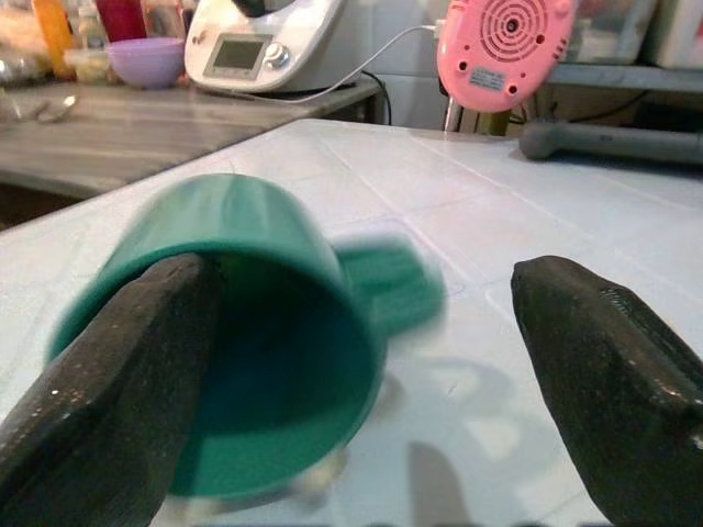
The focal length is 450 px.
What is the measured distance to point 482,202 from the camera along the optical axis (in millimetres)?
356

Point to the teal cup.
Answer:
(236, 342)

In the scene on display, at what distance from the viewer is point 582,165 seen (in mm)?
442

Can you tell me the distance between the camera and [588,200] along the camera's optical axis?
14.20 inches

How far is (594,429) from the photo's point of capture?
0.071 m

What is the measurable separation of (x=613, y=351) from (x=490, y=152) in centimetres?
45.5

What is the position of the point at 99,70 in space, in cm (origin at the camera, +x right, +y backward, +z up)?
(-50.3, -89.0, 37.2)

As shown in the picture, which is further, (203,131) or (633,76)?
(203,131)

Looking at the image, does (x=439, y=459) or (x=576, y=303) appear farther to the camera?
(x=439, y=459)

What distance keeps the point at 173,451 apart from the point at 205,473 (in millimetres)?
52

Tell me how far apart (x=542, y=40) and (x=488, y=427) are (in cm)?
44.7

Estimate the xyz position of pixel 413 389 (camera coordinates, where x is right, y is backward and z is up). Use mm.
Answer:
(25, -177, -53)

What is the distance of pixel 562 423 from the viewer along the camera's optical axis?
81mm

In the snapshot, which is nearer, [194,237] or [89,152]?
[194,237]

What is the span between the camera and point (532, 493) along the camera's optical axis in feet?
0.447

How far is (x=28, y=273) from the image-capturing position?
25.1cm

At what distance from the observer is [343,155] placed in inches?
18.65

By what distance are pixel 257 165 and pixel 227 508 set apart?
0.355 metres
